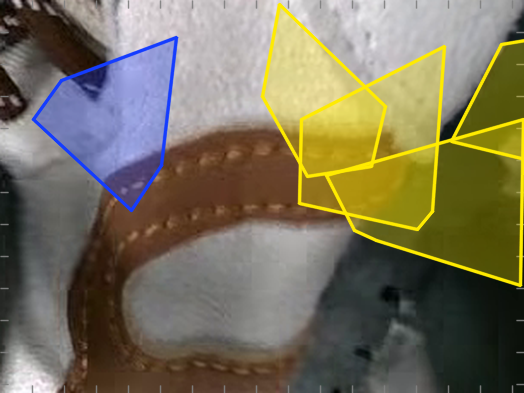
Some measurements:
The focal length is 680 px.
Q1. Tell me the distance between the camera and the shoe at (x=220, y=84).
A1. Along the camera's viewing axis, the shoe at (x=220, y=84) is 7.7 cm out.

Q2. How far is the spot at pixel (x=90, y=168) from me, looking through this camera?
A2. The camera sees the spot at pixel (x=90, y=168) at a depth of 8.7 cm.

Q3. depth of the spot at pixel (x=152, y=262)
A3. Seen from the camera, the spot at pixel (x=152, y=262) lies at a depth of 8.4 cm.

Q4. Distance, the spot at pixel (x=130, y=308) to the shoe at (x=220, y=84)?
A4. The estimated distance from the shoe at (x=220, y=84) to the spot at pixel (x=130, y=308) is 3.2 cm.

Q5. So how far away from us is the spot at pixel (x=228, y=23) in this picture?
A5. The picture puts the spot at pixel (x=228, y=23) at a depth of 7.3 cm.

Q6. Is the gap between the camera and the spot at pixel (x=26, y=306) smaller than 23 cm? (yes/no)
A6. yes

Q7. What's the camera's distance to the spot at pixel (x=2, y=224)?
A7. The estimated depth of the spot at pixel (x=2, y=224) from the camera is 8.5 cm.

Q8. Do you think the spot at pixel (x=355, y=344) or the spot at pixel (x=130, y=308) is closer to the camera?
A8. Weighing the spot at pixel (x=355, y=344) against the spot at pixel (x=130, y=308) for camera distance, the nearer is the spot at pixel (x=130, y=308).

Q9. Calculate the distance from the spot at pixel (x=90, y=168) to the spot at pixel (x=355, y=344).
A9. The 3D distance between the spot at pixel (x=90, y=168) and the spot at pixel (x=355, y=344) comes to 5.2 cm.

